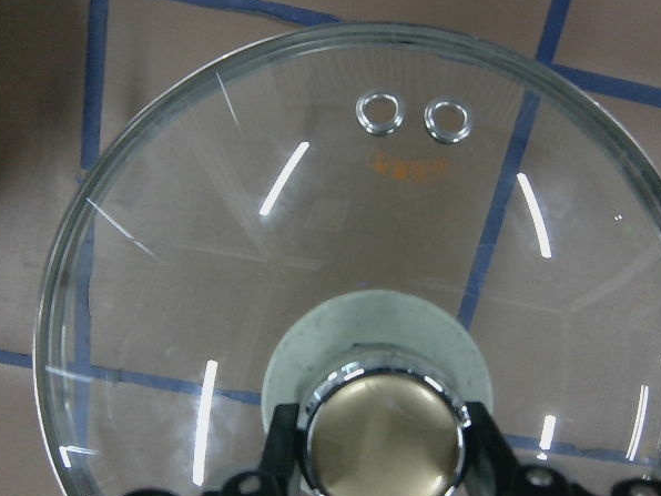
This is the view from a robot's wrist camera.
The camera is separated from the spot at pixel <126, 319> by 29 cm.
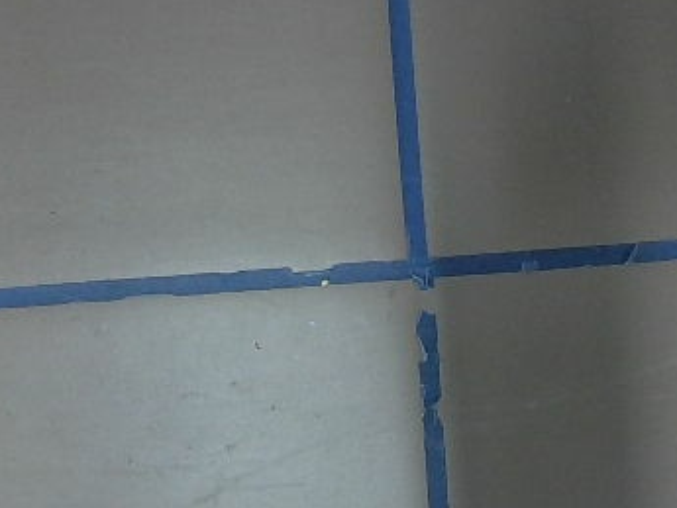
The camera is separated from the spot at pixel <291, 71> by 43 cm.
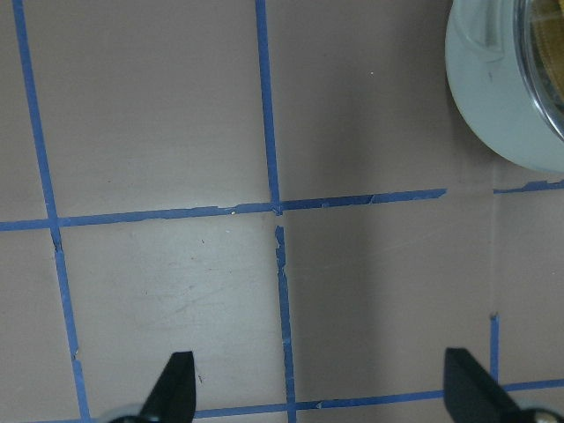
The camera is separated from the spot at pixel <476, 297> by 46 cm.
